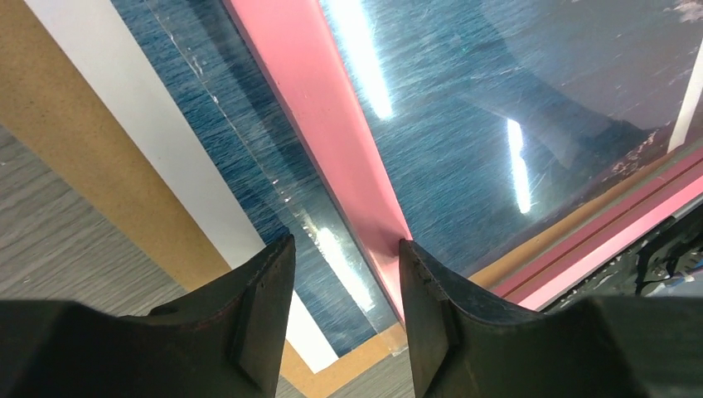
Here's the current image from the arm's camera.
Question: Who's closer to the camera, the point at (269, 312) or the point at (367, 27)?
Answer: point at (269, 312)

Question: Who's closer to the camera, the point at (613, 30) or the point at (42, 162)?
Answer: point at (42, 162)

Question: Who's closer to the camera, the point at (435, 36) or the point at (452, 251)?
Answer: point at (435, 36)

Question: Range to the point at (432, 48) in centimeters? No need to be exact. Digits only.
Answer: 14

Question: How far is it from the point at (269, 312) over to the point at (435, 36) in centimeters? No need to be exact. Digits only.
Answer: 11

